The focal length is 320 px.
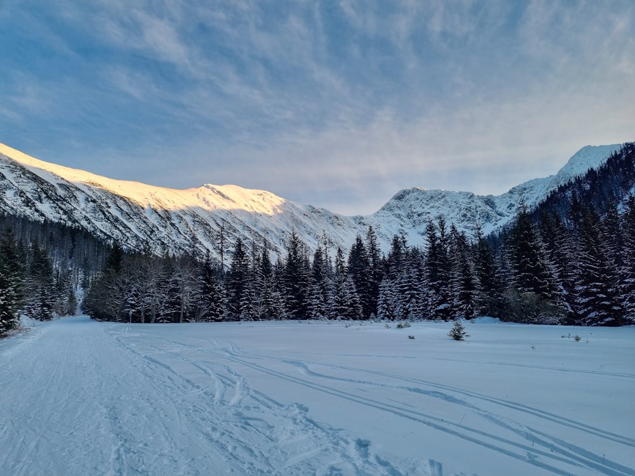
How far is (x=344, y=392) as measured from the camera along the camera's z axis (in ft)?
20.1

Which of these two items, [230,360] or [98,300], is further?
[98,300]

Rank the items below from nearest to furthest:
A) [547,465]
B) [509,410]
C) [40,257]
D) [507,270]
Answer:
[547,465] → [509,410] → [507,270] → [40,257]

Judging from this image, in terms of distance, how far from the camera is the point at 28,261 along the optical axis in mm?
72875

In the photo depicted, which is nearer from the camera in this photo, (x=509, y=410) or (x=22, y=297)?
(x=509, y=410)

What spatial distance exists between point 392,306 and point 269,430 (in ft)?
123

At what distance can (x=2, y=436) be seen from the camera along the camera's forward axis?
4695 mm

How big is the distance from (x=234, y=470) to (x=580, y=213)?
214 ft

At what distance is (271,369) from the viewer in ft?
28.0

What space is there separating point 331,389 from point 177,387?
349 cm

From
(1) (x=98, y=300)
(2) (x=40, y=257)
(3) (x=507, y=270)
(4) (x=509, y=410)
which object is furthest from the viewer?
(2) (x=40, y=257)

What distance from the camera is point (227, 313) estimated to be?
1729 inches

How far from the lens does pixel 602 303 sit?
82.5 feet

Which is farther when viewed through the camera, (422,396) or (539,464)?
(422,396)

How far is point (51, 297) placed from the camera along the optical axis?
63.0 meters

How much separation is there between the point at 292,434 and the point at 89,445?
2752mm

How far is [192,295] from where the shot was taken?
4278 cm

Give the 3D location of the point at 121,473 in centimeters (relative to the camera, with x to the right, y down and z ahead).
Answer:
(-222, 267, 358)

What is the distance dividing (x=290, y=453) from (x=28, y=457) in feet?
11.2

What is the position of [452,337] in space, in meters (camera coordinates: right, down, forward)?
(6.40, 4.74, 14.95)

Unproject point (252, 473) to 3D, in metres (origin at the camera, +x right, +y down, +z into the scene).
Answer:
(-0.72, 2.59, 3.47)

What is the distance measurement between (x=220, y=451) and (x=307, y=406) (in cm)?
181

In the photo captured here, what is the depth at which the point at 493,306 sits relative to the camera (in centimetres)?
3097
